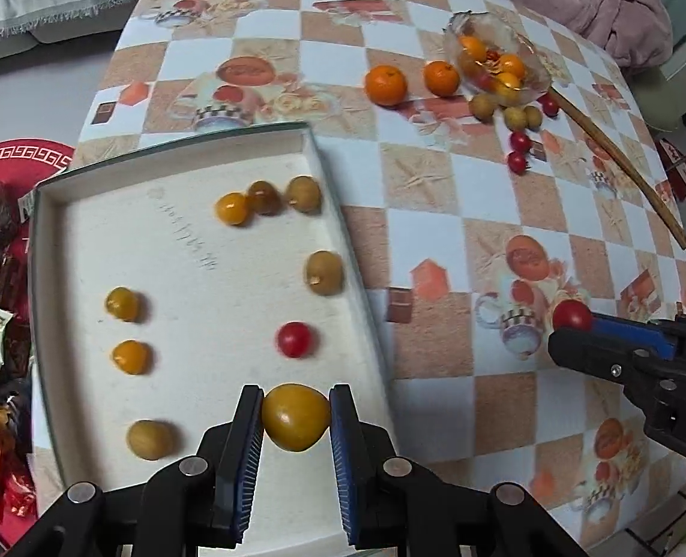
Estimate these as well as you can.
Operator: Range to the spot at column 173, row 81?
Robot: 279 millimetres
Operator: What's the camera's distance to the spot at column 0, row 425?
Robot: 260 millimetres
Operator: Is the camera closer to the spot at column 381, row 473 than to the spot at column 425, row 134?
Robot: yes
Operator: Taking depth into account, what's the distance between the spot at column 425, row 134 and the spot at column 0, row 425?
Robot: 550 millimetres
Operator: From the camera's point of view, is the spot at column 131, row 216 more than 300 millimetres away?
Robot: no
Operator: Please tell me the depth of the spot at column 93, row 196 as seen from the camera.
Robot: 233 millimetres
